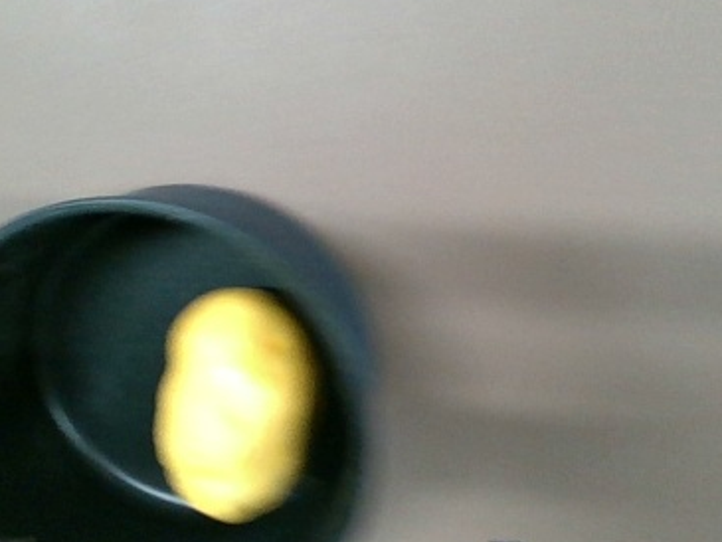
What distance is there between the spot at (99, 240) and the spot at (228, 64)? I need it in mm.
~92 mm
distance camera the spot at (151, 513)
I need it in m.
~0.335 m
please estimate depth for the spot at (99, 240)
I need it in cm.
~32.0 cm
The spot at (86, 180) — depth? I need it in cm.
~32.8 cm
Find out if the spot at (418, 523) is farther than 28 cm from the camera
yes
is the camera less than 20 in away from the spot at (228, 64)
yes
